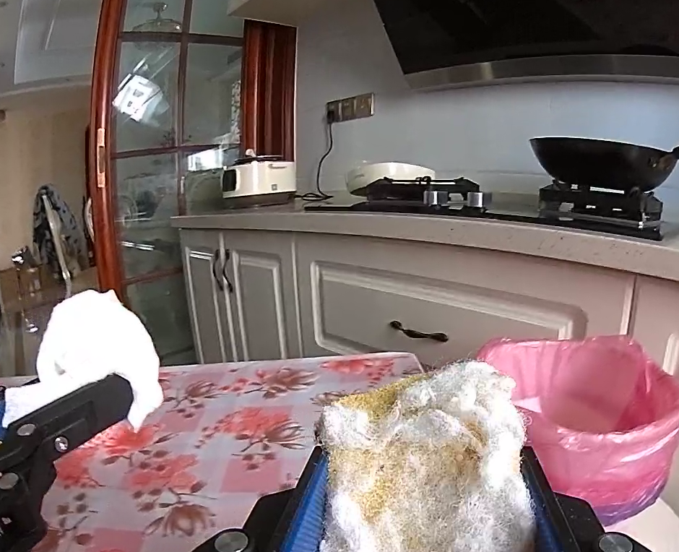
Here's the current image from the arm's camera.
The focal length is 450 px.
Question: How far back from the lens is the worn yellow sponge seen at <427, 485> in mm?
Answer: The camera is separated from the worn yellow sponge seen at <427, 485> by 92 millimeters.

Question: How far back from the lens is the spot at <617, 350> in mm?
Answer: The camera is separated from the spot at <617, 350> by 450 millimeters.

Question: How far back from the lens is the spot at <104, 95> in mm?
Answer: The camera is separated from the spot at <104, 95> by 1422 millimeters.

Question: How far back from the lens is the spot at <329, 50> in mm?
Answer: The camera is separated from the spot at <329, 50> by 1690 millimeters.

Question: How far back from the lens is the spot at <457, 27> in mm?
Answer: The camera is separated from the spot at <457, 27> by 1055 millimeters.

Question: How far back from the lens is the spot at <233, 436> in mm?
Answer: The camera is separated from the spot at <233, 436> by 463 millimeters.

